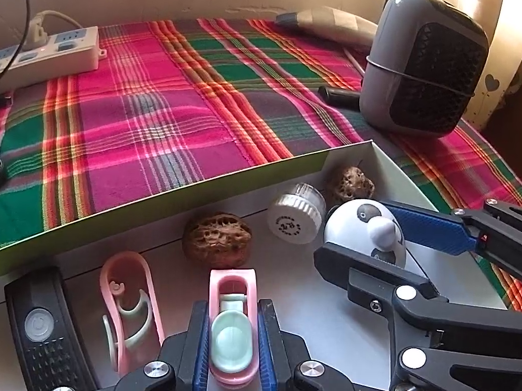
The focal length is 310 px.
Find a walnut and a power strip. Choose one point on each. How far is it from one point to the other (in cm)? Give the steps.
Walnut: pixel (216, 241), depth ≈ 12.4 cm
Power strip: pixel (69, 53), depth ≈ 22.1 cm
Offset in the image plane ≈ 21.9 cm
Depth offset = 22.1 - 12.4 = 9.7 cm
Straight-line distance = sqrt(offset in the image plane^2 + depth offset^2) = sqrt(21.9^2 + 9.7^2) = 24.0 cm
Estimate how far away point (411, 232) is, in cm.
13.7
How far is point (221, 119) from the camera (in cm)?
21.2
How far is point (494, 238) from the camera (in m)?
0.105
